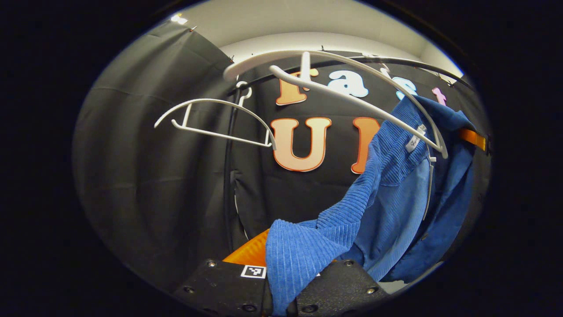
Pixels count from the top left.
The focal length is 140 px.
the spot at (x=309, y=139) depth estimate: 26.3 inches.
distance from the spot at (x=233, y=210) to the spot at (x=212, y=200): 6.4 inches.
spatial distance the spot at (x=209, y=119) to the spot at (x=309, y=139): 21.3 inches.
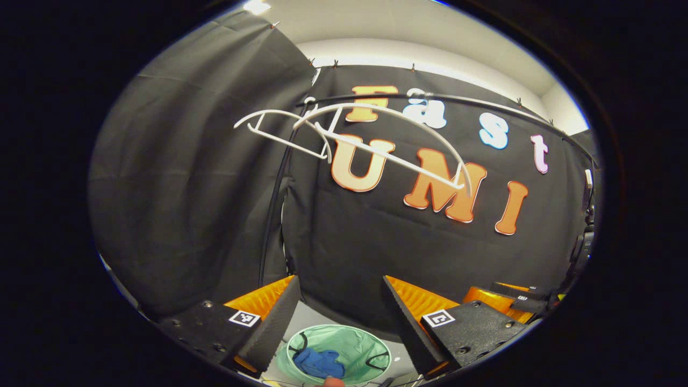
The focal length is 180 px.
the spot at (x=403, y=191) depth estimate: 29.6 inches.
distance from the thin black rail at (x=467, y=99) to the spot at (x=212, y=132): 31.0 inches.
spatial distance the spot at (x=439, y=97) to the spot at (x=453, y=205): 23.3 inches.
